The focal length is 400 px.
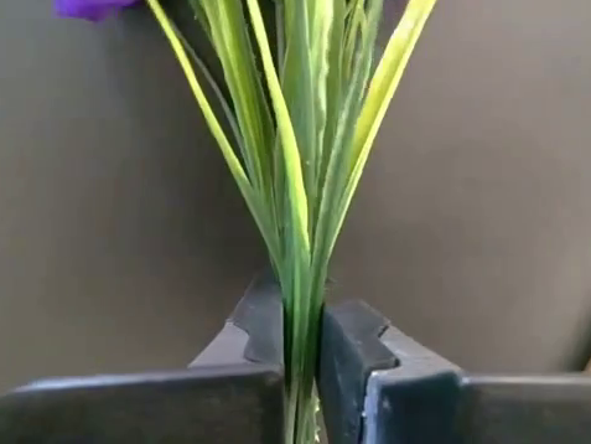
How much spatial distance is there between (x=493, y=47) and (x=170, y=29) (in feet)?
0.298

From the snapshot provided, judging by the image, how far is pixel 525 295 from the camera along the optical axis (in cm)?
13.9

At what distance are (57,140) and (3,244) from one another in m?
0.034

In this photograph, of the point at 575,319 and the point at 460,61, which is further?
the point at 575,319

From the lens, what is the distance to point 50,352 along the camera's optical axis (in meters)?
0.116

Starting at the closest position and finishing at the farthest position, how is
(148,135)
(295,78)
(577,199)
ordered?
1. (295,78)
2. (148,135)
3. (577,199)

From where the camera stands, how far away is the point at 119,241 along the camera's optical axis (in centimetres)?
11.3

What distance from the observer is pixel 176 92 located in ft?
0.352

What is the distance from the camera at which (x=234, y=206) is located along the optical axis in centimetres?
11.6

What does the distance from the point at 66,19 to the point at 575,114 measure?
5.83 inches

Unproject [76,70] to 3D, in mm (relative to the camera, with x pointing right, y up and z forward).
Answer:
(-58, 40, 102)

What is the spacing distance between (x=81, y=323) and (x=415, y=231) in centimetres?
10.5

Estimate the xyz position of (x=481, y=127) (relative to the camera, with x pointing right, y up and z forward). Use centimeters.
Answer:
(5.5, 2.8, 12.3)

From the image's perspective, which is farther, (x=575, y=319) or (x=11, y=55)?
(x=575, y=319)

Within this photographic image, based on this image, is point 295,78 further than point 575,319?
No

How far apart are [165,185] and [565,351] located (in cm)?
14.8

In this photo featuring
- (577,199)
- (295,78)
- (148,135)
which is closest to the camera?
(295,78)

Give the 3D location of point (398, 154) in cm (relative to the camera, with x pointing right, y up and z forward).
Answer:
(3.0, 2.0, 12.1)

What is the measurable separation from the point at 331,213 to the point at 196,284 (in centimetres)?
5.2

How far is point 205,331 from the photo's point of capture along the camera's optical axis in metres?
0.123

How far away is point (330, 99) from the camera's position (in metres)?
0.090

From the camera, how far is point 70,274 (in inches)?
4.43

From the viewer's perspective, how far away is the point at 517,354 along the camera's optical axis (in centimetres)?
14.3
